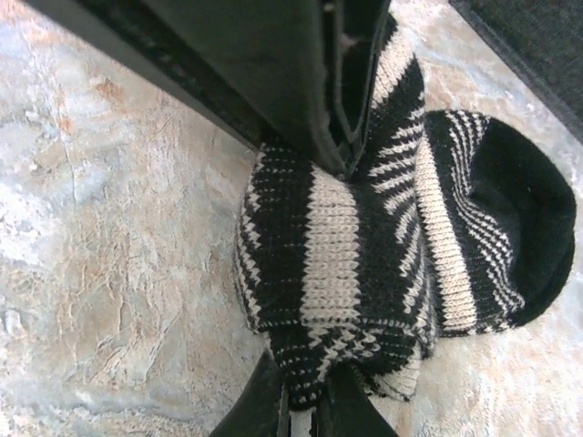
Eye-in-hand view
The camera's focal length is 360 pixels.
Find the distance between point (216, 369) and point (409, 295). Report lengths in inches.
2.2 in or so.

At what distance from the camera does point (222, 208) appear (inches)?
Roughly 4.5 in.

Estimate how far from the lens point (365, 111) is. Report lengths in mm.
Approximately 80 mm.

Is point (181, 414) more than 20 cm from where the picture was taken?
No

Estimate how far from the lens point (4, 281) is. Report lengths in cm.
8.7 cm or so.

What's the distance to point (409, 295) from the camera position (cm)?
Roughly 7.5 cm from the viewpoint.

